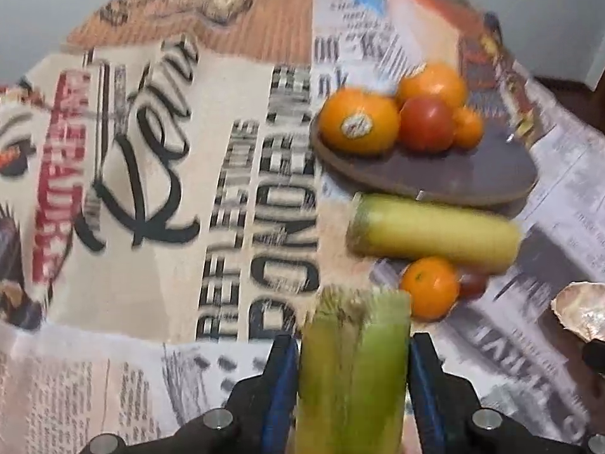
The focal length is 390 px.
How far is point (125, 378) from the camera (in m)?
0.166
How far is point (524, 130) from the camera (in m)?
0.389
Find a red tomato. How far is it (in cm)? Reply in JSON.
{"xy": [425, 116], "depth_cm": 29.9}
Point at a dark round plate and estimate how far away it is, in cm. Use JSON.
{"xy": [496, 173], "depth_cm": 31.4}
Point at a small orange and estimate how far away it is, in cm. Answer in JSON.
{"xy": [429, 279], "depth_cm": 21.4}
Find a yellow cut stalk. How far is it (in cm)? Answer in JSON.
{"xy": [387, 227], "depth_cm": 23.3}
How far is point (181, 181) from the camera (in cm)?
26.3
